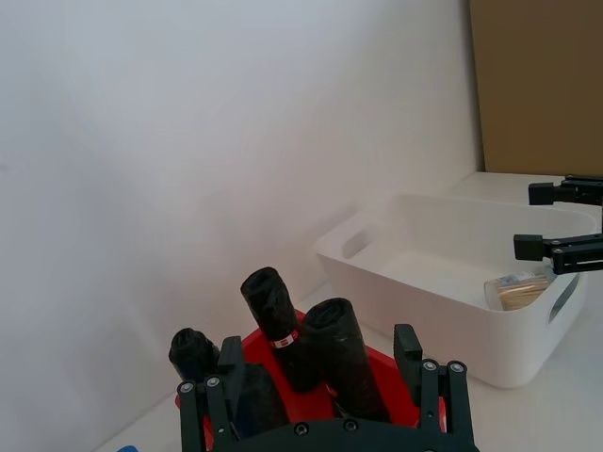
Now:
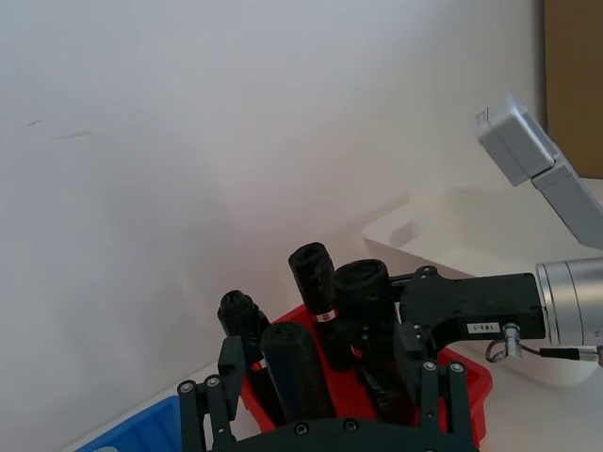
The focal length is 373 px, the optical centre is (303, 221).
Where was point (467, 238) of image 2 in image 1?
[416, 242]
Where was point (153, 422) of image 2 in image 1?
out of view
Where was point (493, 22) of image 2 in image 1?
[424, 29]
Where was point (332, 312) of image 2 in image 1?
[290, 337]
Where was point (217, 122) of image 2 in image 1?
[153, 145]
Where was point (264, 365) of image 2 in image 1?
hidden
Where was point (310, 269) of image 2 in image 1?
[264, 298]
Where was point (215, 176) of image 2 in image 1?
[155, 202]
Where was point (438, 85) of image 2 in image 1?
[377, 92]
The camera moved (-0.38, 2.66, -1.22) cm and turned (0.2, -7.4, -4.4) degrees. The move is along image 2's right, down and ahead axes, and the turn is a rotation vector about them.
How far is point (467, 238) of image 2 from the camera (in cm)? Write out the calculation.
In image 1: (416, 242)
Lens distortion: small
With the camera's turn undone = (416, 242) rotated by (-0.2, 7.4, 4.4) degrees = (469, 255)
Parallax in y = 255 - 238 = 17 px
Pixels from centre = 255 - 221 = 34 px
Depth = (focal length * move down - pixels from centre * move ahead) / parallax = (373 * 2.66 - 34 * (-1.22)) / 17 = (992.18 - (-41.48)) / 17 = 1033.66 / 17 = 60.8 cm
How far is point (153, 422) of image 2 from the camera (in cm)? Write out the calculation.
In image 1: out of view, so can't triangulate
Estimated depth: about 38.1 cm
